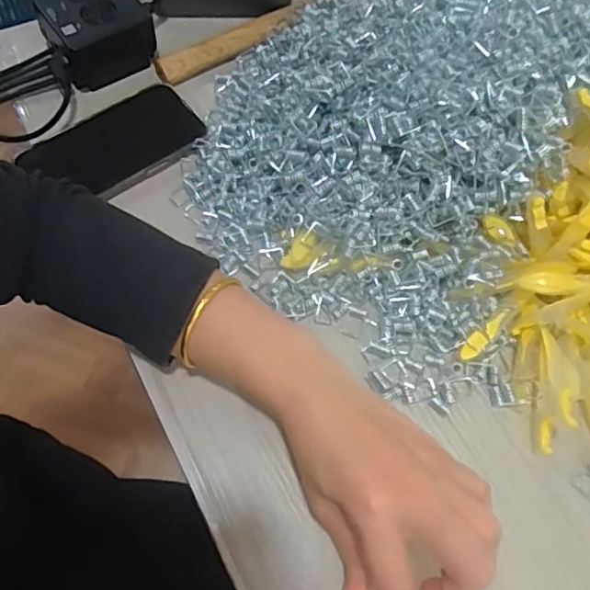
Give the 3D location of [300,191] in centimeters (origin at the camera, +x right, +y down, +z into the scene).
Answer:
(0.3, -7.6, 41.5)

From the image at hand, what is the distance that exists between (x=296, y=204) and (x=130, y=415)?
2.556ft

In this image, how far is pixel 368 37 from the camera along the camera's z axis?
41.9cm

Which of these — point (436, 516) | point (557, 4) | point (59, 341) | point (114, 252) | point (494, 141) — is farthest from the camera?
point (59, 341)

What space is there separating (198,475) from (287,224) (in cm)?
18.3

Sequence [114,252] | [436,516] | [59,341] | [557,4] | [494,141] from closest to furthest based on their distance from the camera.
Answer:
[436,516] < [114,252] < [494,141] < [557,4] < [59,341]

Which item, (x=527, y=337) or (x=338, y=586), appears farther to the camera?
(x=527, y=337)

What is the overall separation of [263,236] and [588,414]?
0.25m

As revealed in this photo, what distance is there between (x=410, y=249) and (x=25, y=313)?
37.20 inches

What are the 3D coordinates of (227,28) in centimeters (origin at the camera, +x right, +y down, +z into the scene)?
(-6.2, -24.3, 50.0)

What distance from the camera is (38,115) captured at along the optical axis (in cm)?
47.1

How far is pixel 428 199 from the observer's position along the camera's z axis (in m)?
0.40

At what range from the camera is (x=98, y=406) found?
107.5 centimetres

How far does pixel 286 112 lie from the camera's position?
0.42 metres

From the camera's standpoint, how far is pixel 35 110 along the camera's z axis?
0.47 metres

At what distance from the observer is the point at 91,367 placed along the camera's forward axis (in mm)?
1146

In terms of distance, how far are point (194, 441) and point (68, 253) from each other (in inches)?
5.69

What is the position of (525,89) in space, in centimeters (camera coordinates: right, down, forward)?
(15.4, -13.9, 39.5)

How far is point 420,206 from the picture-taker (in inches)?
15.78

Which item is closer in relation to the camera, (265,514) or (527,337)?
(265,514)

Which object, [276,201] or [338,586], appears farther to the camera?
[276,201]

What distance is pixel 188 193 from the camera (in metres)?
0.43

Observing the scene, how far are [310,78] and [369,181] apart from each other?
0.314 feet
